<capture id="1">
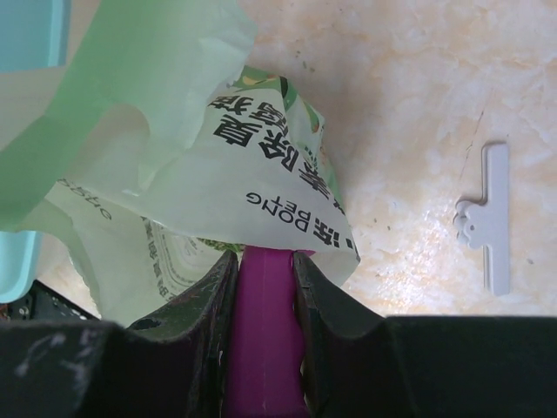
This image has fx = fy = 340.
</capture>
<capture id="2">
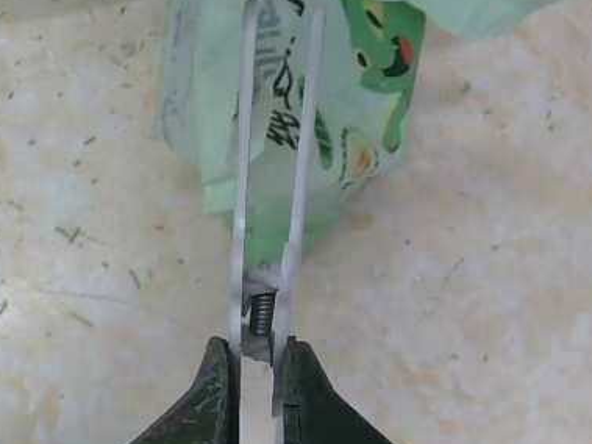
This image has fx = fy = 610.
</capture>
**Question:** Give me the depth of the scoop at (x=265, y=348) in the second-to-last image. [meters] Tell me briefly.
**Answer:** 0.094 m, roughly.

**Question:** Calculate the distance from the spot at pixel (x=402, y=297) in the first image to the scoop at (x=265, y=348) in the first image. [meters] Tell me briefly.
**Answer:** That's roughly 0.321 m.

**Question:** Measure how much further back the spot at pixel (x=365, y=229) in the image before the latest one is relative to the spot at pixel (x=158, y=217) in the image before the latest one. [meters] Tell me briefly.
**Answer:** That's about 0.237 m.

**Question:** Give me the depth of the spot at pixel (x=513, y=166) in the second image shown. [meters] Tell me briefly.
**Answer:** That's 0.466 m.

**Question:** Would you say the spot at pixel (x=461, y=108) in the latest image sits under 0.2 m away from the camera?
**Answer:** No.

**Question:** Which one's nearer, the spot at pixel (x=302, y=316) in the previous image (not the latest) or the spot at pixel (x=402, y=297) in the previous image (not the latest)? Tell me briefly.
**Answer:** The spot at pixel (x=302, y=316) in the previous image (not the latest) is closer.

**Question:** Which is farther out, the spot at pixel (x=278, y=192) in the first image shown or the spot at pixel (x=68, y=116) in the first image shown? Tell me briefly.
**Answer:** Farther: the spot at pixel (x=278, y=192) in the first image shown

